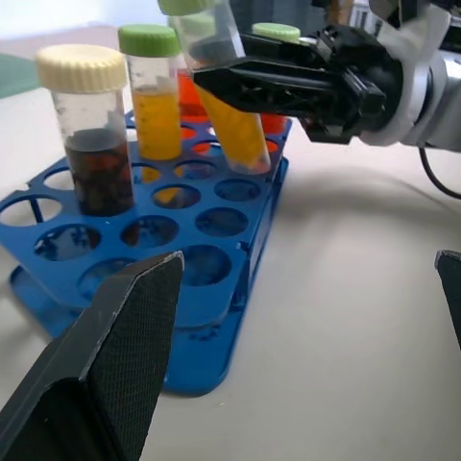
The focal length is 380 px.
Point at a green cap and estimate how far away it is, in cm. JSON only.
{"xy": [283, 33], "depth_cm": 26.2}
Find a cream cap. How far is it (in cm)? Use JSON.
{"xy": [81, 69], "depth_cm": 15.7}
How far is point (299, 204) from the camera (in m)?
0.305
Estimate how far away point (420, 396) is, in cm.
17.9
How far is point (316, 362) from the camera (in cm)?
18.8
